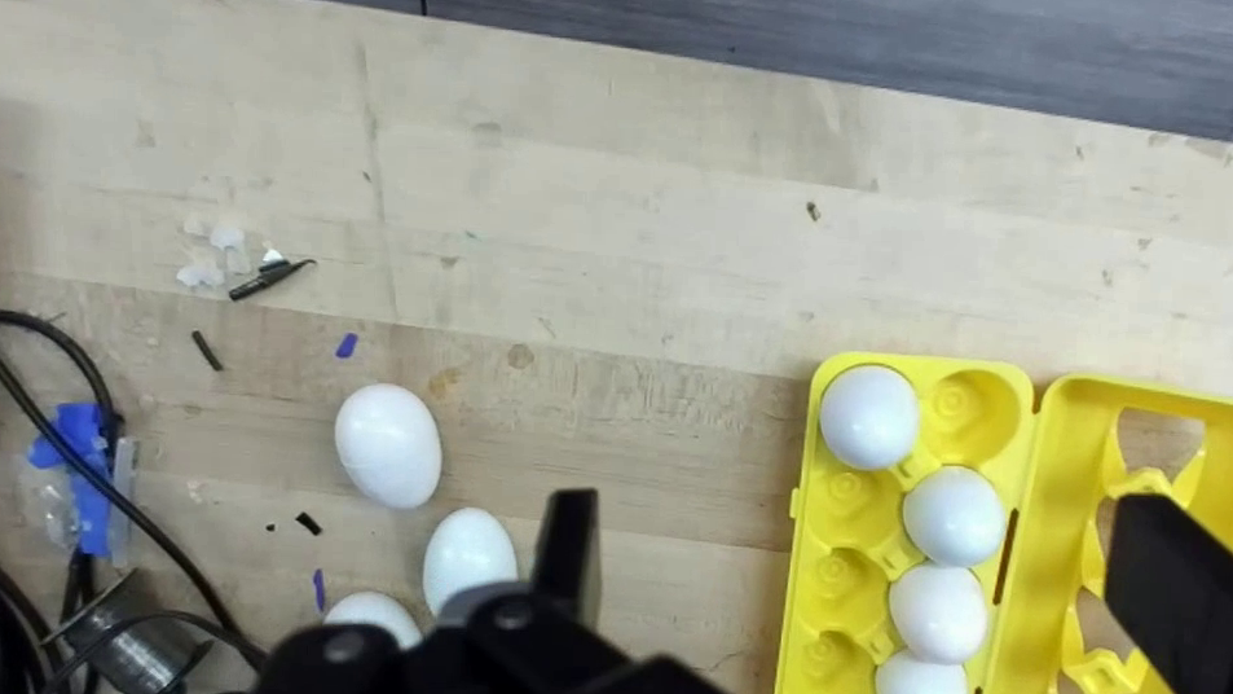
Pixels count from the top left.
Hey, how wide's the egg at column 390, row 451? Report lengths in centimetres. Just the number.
4
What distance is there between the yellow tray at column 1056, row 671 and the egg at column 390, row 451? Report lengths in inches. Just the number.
14
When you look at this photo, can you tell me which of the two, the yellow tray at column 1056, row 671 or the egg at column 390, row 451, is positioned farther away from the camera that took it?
yellow tray
